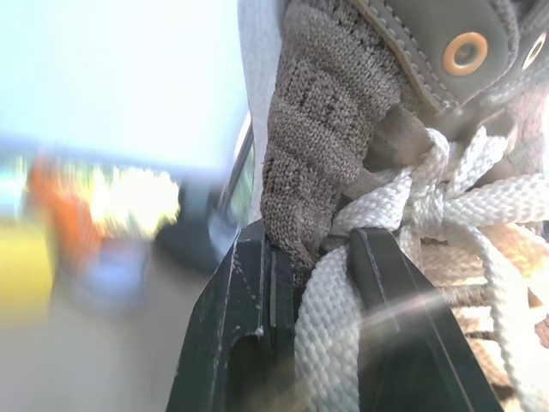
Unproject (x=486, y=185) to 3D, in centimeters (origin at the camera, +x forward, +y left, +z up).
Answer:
(9.2, -5.8, 0.5)

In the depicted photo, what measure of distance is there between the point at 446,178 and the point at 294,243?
4.7 cm

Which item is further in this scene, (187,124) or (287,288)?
(187,124)

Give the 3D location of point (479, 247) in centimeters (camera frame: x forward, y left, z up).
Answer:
(8.1, -4.9, -1.0)

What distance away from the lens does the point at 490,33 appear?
0.071 m

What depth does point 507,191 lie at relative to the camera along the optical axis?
88mm

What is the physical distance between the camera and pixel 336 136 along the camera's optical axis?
0.077m

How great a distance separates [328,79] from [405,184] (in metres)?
0.034

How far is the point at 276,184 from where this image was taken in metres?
0.079

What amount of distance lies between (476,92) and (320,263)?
0.057m

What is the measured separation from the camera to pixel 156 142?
70.8 cm

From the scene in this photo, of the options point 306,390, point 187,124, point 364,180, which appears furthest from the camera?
point 187,124

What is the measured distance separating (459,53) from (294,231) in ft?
0.182

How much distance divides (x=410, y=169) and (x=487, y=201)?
0.070 feet

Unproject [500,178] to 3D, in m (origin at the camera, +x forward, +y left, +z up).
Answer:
(0.094, -0.063, 0.008)

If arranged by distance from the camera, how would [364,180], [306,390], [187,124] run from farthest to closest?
[187,124]
[364,180]
[306,390]

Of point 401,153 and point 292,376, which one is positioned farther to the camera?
point 401,153

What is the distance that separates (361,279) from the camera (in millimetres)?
70

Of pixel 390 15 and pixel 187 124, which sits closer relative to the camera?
pixel 390 15

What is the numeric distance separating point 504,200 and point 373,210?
0.118ft

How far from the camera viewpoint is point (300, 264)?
0.079 meters

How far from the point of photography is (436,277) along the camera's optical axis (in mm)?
92

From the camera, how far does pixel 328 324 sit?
67 mm
